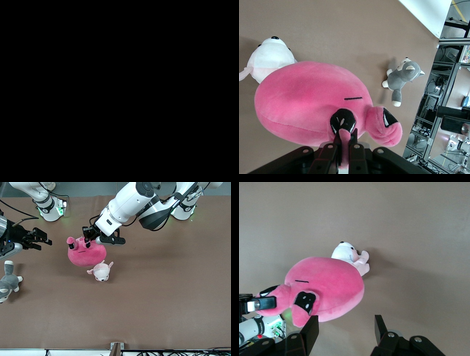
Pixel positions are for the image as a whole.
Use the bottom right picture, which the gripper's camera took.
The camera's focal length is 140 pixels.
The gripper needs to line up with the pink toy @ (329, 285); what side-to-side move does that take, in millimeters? Left by 38 millimetres.
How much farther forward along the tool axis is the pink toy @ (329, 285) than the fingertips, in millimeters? About 101 millimetres.
